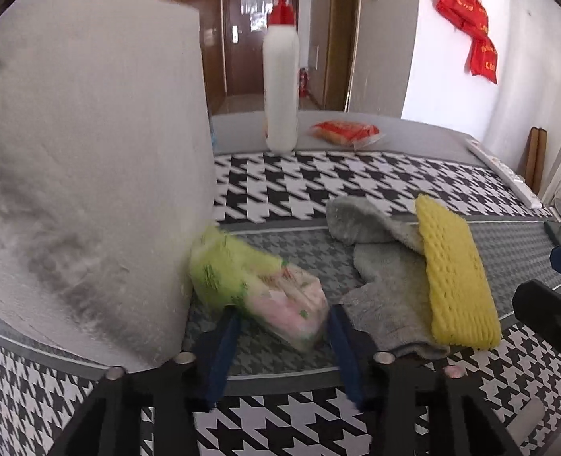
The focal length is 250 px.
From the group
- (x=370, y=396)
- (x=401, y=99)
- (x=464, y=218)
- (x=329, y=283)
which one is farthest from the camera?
(x=401, y=99)

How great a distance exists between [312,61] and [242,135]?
324.4 centimetres

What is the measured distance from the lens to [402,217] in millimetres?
197

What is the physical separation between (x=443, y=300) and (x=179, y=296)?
14.3 cm

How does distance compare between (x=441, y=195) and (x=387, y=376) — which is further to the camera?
(x=441, y=195)

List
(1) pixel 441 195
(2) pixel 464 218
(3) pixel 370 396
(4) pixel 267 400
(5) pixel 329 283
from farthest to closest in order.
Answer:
(1) pixel 441 195 > (2) pixel 464 218 > (5) pixel 329 283 > (4) pixel 267 400 > (3) pixel 370 396

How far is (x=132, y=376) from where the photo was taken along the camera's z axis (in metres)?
0.062

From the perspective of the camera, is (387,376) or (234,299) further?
(234,299)

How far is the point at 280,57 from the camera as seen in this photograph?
196 mm

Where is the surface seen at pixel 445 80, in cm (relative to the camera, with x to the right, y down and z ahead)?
(88.9, -83.6, 93.4)

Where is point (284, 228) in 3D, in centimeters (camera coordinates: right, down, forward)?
(0.3, 0.0, 18.5)

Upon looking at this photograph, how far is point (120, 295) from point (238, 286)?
0.057 m

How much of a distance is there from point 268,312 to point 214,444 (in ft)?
0.246

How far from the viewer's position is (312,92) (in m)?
2.944

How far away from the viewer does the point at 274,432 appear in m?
0.086

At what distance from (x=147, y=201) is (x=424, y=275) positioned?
0.163 m

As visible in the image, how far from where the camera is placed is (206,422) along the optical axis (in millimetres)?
88

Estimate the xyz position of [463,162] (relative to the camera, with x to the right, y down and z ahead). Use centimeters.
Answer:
(28.8, -11.0, 30.0)

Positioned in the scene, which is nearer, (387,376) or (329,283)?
(387,376)

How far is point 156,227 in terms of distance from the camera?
0.095m

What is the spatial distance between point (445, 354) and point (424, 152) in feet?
0.968

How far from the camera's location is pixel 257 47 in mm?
2799

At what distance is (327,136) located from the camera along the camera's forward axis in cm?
29.4
